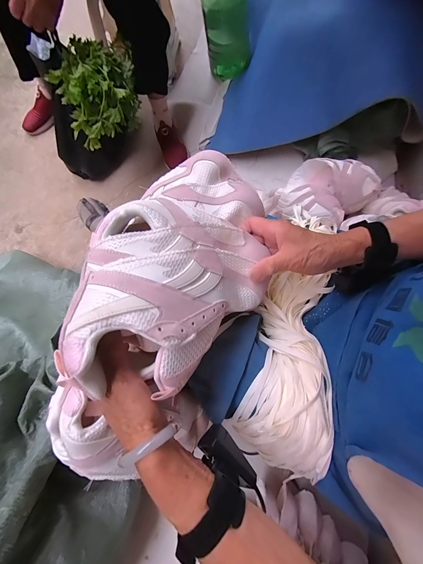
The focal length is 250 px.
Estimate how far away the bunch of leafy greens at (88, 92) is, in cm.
66.6
